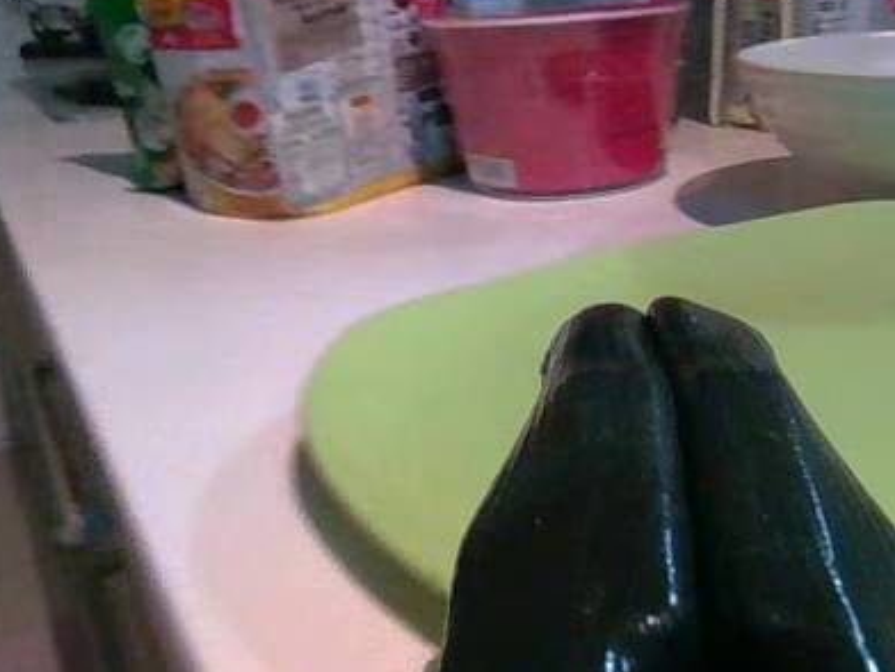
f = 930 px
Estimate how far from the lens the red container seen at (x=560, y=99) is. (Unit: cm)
roughly 43 centimetres
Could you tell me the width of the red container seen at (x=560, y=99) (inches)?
roughly 4 inches
